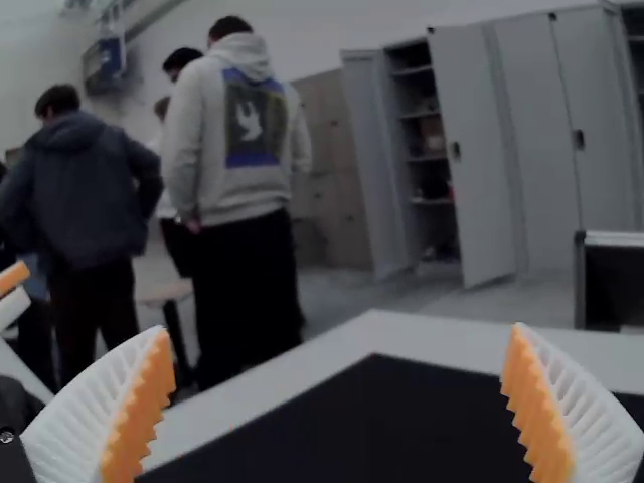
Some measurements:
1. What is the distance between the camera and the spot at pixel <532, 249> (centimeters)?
365.3
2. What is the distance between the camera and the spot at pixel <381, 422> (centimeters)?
84.9
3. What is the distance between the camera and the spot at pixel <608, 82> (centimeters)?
285.2
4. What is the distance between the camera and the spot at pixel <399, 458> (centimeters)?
73.5
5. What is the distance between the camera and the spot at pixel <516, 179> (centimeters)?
358.8
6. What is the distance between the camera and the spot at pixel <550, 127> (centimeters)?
327.5
